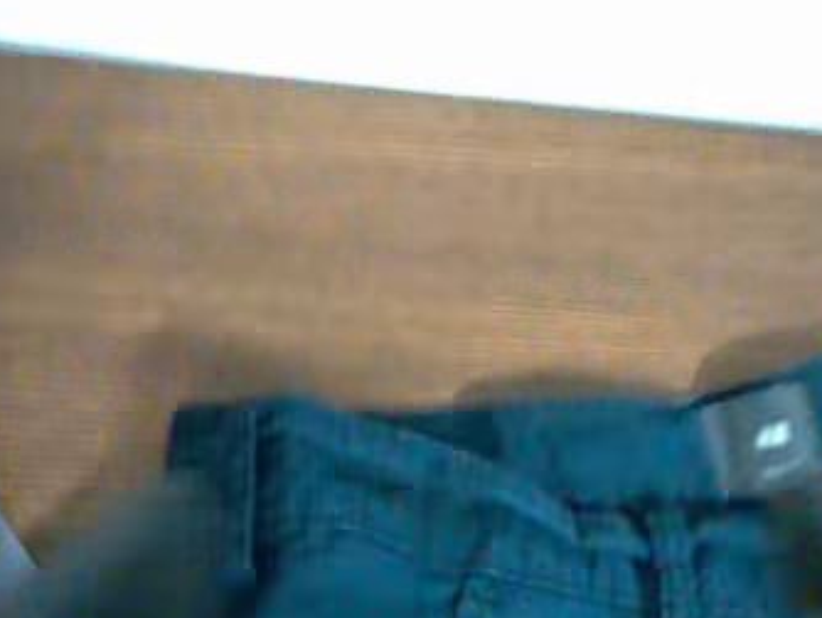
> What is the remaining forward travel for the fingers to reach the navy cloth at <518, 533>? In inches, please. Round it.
4
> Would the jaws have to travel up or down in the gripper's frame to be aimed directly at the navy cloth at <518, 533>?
down
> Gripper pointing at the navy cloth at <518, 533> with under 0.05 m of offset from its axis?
no
